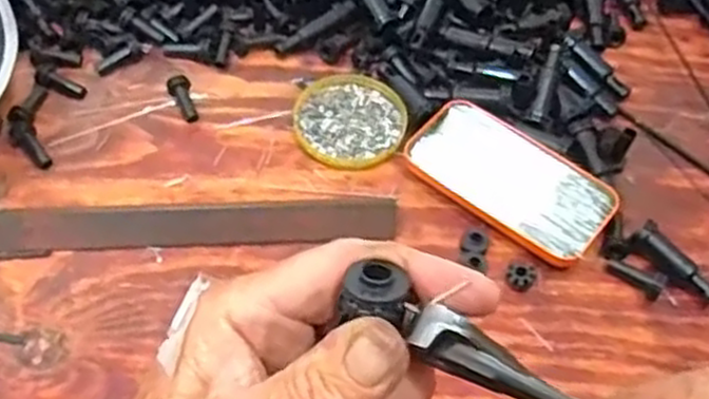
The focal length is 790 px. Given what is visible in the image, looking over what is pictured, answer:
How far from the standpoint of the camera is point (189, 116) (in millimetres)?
598

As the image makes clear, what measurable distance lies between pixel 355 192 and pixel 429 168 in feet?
0.195

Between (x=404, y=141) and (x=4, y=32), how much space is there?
0.294 metres

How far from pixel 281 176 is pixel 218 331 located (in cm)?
34.2

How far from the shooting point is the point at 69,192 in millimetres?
558

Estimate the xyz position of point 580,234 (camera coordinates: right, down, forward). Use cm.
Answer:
(15.6, 2.4, 55.0)

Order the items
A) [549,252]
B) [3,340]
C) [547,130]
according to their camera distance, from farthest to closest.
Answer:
[547,130]
[549,252]
[3,340]

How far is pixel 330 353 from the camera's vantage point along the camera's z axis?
0.731 ft

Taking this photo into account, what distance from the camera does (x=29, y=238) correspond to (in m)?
0.528

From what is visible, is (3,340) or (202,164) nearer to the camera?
(3,340)

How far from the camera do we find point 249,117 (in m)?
0.608

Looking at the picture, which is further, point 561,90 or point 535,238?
point 561,90

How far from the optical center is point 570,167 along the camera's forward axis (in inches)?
22.89

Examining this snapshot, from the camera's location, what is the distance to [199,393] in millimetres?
232

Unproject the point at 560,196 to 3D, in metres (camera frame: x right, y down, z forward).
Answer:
(0.147, -0.002, 0.568)

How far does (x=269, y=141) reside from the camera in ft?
1.950

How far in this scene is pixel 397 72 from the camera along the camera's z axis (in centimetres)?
63.0

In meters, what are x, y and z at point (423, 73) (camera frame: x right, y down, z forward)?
(0.055, -0.100, 0.630)

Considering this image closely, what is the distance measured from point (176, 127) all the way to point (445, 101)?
20.5 cm

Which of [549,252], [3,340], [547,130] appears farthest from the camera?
[547,130]

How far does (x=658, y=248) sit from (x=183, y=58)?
38.7cm

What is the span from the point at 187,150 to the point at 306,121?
0.300ft
